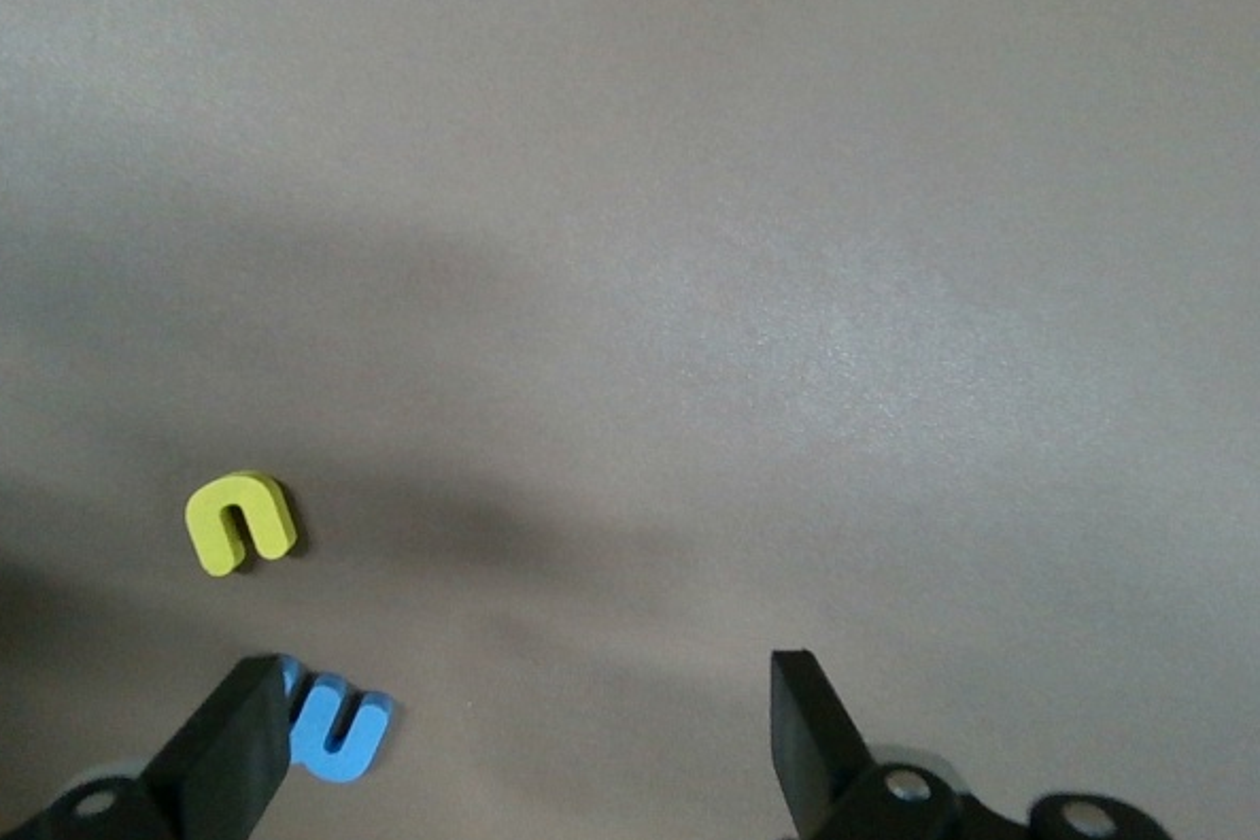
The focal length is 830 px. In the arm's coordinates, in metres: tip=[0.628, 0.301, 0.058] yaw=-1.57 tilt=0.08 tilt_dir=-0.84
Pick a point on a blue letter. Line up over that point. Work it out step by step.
Blue letter: pixel (341, 764)
Spot straight below the gripper: (530, 569)
Error right in the image: about -0.052 m
Error up in the image: about -0.049 m
Image right, in the arm's axes = (cos(yaw), sin(yaw)) = (cos(-1.57), sin(-1.57)) = (0.001, -1.000)
Image up, in the arm's axes = (-sin(yaw), cos(yaw)) = (1.000, 0.001)
Move = error right * image right + error up * image up = -0.052 * (0.001, -1.000) + (-0.049) * (1.000, 0.001) = (-0.049, 0.052) m
Goal = tip + move = (0.628, 0.301) + (-0.049, 0.052) = (0.579, 0.353) m
Distance to move = sqrt((-0.049)^2 + 0.052^2) = 0.071 m
Lined up already (within 0.02 m)? 0.071 >= 0.02, so no
